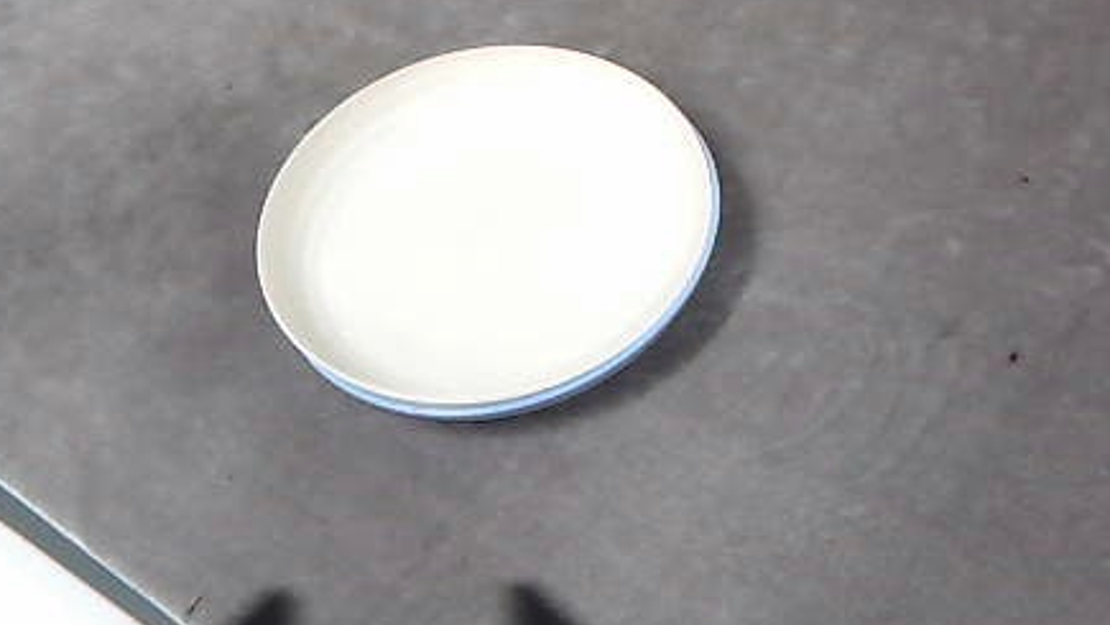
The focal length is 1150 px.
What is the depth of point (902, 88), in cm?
51.1
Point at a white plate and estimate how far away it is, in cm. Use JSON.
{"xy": [486, 230], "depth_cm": 52.5}
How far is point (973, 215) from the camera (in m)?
0.462
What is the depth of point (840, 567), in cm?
39.8
